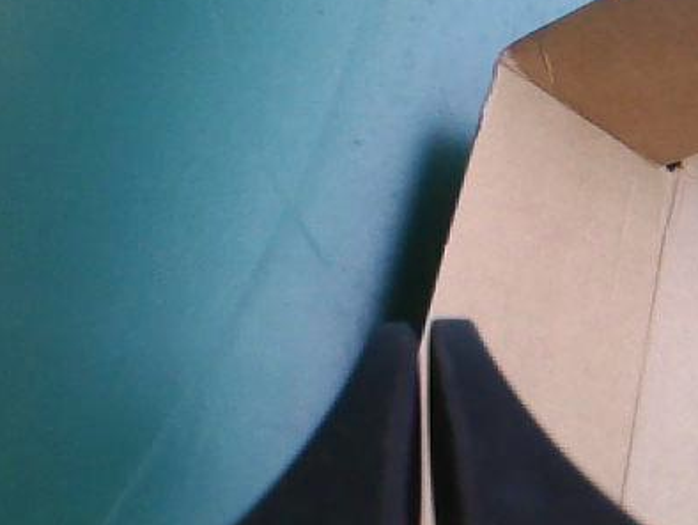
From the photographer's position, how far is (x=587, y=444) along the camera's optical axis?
0.303m

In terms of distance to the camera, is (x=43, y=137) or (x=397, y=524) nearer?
(x=397, y=524)

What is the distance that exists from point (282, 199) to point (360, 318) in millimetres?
47

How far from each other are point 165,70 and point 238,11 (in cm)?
3.3

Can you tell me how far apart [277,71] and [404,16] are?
2.11 inches

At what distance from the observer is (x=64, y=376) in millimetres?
266

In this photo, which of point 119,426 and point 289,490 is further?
point 119,426

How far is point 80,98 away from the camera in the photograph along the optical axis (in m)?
0.278

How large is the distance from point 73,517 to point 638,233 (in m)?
0.205

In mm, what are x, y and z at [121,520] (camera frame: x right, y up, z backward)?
(-63, -71, -265)

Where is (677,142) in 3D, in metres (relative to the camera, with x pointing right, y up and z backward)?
(0.117, 0.042, -0.302)

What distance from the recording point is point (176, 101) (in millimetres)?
286

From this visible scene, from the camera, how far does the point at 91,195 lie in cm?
27.5

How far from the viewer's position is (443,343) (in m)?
0.109

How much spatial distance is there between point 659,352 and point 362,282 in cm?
11.3

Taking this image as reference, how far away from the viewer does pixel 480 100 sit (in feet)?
1.037

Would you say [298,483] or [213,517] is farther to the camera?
[213,517]

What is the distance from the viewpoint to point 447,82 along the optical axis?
31.2 cm

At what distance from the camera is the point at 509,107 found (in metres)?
0.290

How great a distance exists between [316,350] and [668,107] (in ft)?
0.462

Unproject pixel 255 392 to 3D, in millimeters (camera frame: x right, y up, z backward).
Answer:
(-28, -39, -279)
